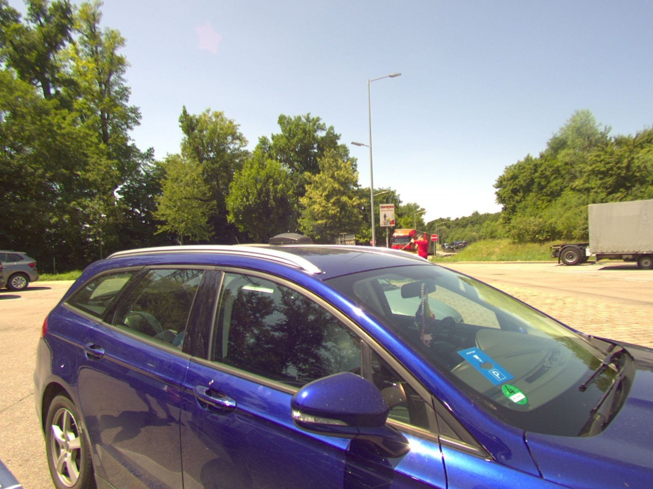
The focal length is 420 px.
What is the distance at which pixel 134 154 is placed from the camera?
41958 millimetres

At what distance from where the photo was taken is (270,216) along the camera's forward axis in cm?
3439

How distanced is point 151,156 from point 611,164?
4212cm

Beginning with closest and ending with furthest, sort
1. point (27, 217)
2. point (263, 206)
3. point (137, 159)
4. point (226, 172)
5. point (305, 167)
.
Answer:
point (27, 217) < point (263, 206) < point (137, 159) < point (226, 172) < point (305, 167)

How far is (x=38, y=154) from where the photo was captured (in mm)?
24628

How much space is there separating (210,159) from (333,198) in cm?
2789

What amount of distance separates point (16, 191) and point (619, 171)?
44475 millimetres

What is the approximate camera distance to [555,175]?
49.2 m

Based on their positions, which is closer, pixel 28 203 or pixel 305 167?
pixel 28 203

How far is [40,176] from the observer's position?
24.0 m

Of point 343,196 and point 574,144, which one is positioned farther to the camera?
point 574,144

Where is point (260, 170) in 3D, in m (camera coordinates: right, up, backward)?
(-5.88, 6.41, -36.87)

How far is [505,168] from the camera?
5271cm

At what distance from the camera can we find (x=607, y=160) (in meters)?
36.6

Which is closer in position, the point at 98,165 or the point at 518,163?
the point at 98,165

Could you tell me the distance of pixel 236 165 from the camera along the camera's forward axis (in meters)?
50.0

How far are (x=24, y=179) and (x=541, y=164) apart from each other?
49.1 meters

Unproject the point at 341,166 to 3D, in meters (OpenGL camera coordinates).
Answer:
(0.86, 4.58, -25.12)

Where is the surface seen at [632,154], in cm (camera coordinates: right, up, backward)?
(2514, 722, -3546)

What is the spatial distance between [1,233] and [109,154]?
11.5 metres

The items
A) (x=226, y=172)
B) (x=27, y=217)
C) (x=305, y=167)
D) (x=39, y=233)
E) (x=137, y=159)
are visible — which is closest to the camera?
(x=27, y=217)

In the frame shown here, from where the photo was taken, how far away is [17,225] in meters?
26.9

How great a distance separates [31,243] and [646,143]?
53.4 meters
